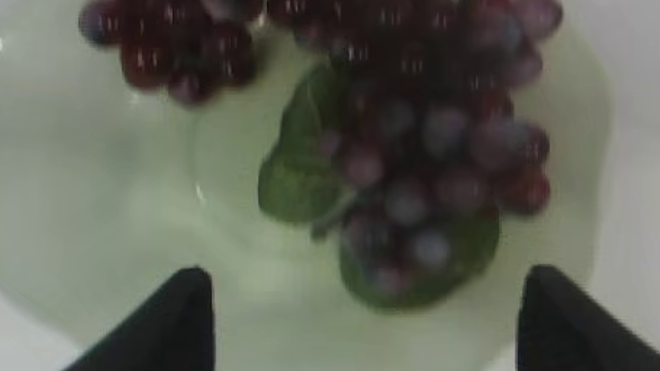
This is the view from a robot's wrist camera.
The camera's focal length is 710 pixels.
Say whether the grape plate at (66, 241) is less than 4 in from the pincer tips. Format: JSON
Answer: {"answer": false}
